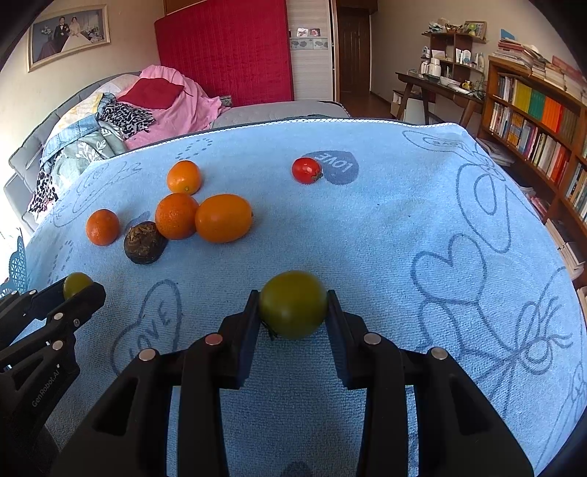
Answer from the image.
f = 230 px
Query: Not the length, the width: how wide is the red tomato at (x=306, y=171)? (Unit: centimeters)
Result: 2.7 centimeters, roughly.
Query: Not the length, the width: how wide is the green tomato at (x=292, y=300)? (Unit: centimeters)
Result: 3.1 centimeters, roughly.
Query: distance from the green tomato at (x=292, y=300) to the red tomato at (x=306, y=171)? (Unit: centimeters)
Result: Looks like 13.3 centimeters.
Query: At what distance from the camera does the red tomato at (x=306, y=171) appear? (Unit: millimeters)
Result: That's 195 millimeters.
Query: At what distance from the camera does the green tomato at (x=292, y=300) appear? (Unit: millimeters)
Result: Roughly 97 millimeters.
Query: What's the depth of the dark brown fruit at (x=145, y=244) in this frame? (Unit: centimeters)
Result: That's 15.1 centimeters.
